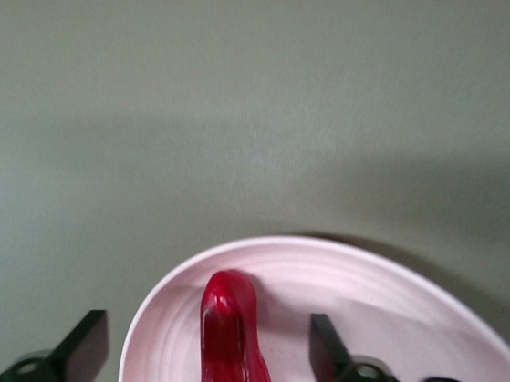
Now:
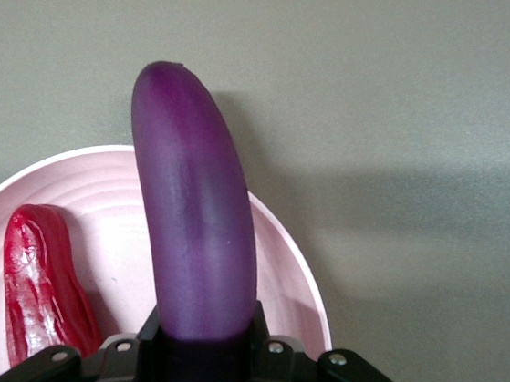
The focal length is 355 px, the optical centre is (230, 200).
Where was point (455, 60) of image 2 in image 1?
out of view
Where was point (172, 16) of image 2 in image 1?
[415, 82]
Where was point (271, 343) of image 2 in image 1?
on the gripper
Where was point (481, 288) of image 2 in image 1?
out of view
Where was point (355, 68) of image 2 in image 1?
out of view
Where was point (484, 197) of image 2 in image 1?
out of view
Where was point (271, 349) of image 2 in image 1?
on the gripper
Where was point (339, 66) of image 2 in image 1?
out of view
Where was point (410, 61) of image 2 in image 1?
out of view
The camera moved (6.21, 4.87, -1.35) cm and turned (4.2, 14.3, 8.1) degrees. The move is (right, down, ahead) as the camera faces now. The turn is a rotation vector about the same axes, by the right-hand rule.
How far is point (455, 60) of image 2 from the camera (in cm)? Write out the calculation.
Same point in image 1: out of view, so can't triangulate
Estimated depth ≈ 16.4 cm
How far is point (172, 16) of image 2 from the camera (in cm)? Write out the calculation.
Same point in image 1: (415, 82)
Lens distortion: small
With the camera's turn undone = (415, 82) rotated by (-4.2, -14.3, -8.1) degrees = (297, 103)
Shift in x = 297 - 172 = 125 px
Pixels from centre = 297 - 230 = 67 px
Depth = (focal length * move right - pixels from centre * move ahead) / shift = (355 * 6.21 - 67 * (-1.35)) / 125 = (2204.55 - (-90.45)) / 125 = 2295 / 125 = 18.4 cm
